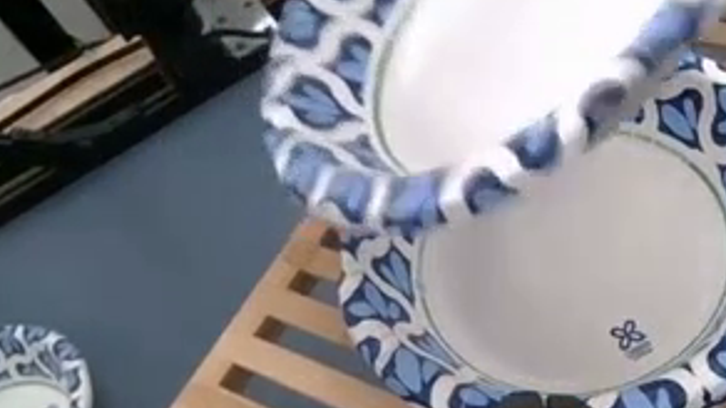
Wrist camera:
between pixel (692, 361) and pixel (110, 324) which is further from camera pixel (110, 324)
For this image, is the camera closer to pixel (714, 177) or not, when compared with pixel (65, 250)? Yes
Tell me how far into the scene pixel (197, 182) sits, measured from the camera. (in centimeters) 76.3
whether pixel (476, 269) is farther from the viewer than pixel (413, 391) Yes
